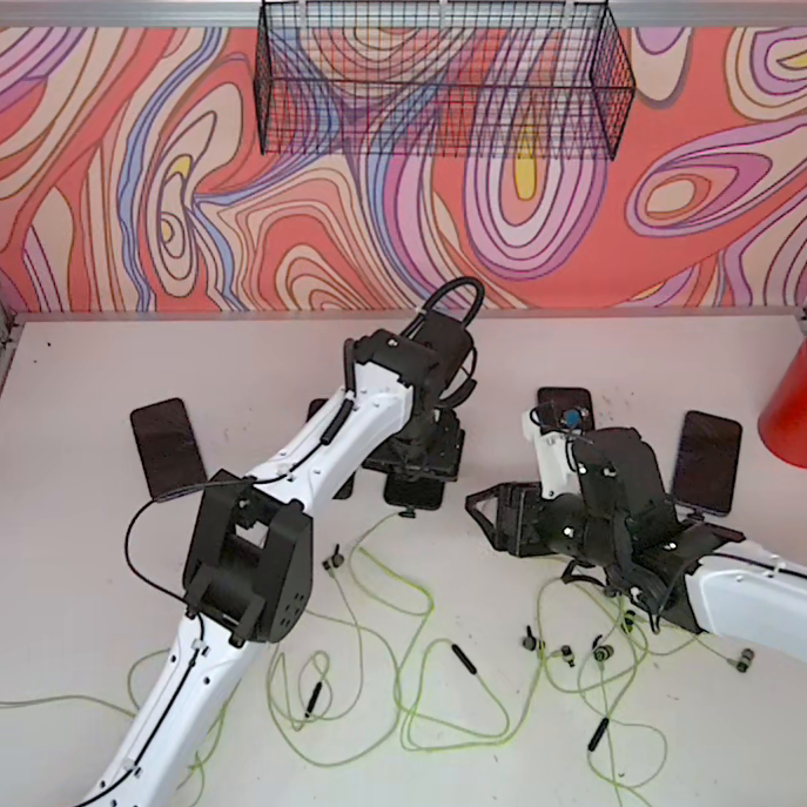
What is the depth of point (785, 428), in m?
1.065
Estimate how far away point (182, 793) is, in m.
0.833
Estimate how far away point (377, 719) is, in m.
0.873
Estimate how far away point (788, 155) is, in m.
1.076
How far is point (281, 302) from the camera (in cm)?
125.2
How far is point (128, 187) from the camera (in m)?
1.109
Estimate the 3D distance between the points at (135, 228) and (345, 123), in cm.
32.5
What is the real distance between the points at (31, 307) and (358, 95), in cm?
57.9
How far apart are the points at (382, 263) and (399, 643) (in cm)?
53.5
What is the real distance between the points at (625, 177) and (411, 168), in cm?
27.7
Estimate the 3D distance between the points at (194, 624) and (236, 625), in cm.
3.7
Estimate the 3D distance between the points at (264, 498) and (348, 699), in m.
0.306
